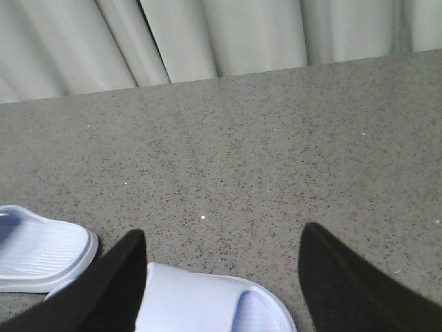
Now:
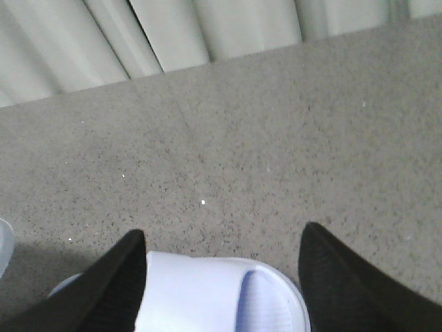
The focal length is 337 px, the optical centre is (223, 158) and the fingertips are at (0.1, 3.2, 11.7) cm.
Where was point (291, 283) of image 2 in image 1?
[283, 306]
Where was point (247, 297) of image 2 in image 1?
[242, 316]
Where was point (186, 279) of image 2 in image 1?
[184, 293]
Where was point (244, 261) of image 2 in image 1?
[239, 281]
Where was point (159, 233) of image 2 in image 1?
[157, 244]
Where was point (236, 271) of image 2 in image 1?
[232, 290]
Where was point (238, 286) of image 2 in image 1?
[234, 305]
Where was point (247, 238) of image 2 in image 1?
[243, 257]
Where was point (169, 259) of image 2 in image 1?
[169, 271]
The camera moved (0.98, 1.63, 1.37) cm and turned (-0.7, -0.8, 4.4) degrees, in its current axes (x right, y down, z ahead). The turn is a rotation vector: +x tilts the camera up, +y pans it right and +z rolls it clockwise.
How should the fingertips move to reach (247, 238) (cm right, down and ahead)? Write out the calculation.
Match in image 1: (243, 257)
Lens distortion: small
Corrected for the turn = (243, 257) rotated by (0.7, 0.8, -4.4) degrees = (255, 251)
Shift in y = 251 − 238 = 13 px
Pixels from centre = 251 − 158 = 93 px
Depth = (focal length × move down − pixels from centre × move ahead) ÷ shift = (337 × 1.63 − 93 × 1.37) ÷ 13 = (549.31 − 127.41) ÷ 13 = 421.9 ÷ 13 = 32.5 cm
Right of the camera = (x − centre x) × depth ÷ focal length = (247 − 223) × 32.5 ÷ 337 = 2.3 cm
Down from the camera = (y − centre y) × depth ÷ focal length = (238 − 158) × 32.5 ÷ 337 = 7.7 cm
From the fingertips = (right, down, depth) − fingertips = (2.3, 7.7, 32.5) − (0.1, 3.2, 11.7) = (2.2, 4.5, 20.8) cm
Between the fingers? no
